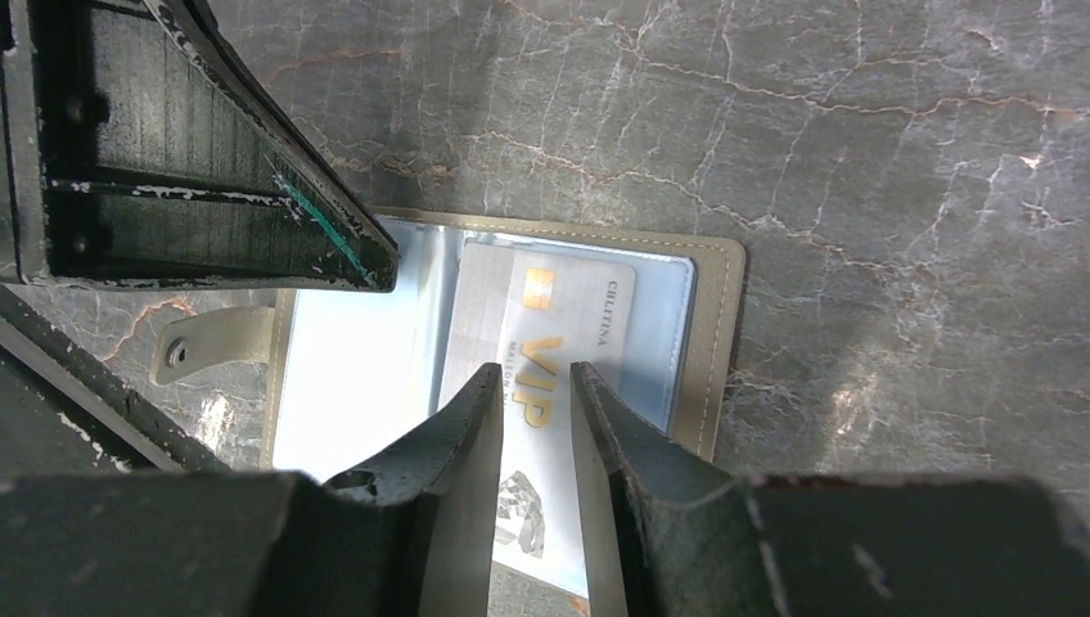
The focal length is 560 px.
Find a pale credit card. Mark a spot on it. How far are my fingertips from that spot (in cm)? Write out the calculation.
Where the fingertips would meet: pixel (537, 374), depth ≈ 14.9 cm
Pale credit card: pixel (543, 305), depth ≈ 16.1 cm
Forward = object depth - fingertip depth = 16.1 - 14.9 = 1.2 cm
Right of the fingertips ≈ 0.1 cm
Down from the fingertips ≈ -1.9 cm
Distance = sqrt(forward^2 + right^2 + down^2) = sqrt(1.2^2 + 0.1^2 + (-1.9)^2) = 2.2 cm
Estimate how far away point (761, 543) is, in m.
0.031
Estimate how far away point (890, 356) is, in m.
0.131
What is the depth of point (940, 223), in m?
0.126
